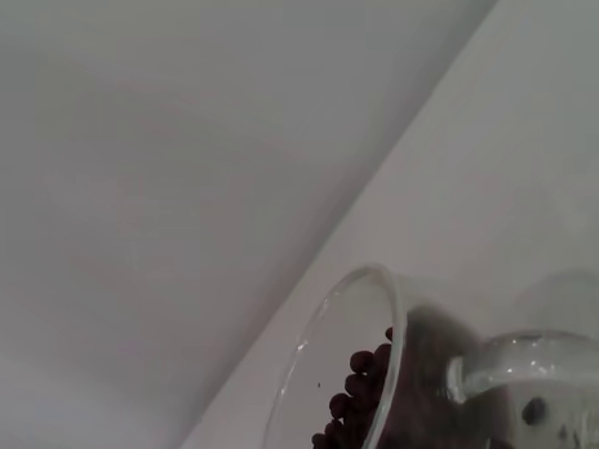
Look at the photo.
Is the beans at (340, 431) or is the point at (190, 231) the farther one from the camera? point at (190, 231)
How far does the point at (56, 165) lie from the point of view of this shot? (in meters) 0.534
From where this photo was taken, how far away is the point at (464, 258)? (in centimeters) 36.3
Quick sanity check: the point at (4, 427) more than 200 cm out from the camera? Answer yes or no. No.
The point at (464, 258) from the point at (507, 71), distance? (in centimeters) 10.6
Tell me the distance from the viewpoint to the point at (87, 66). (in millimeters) 491
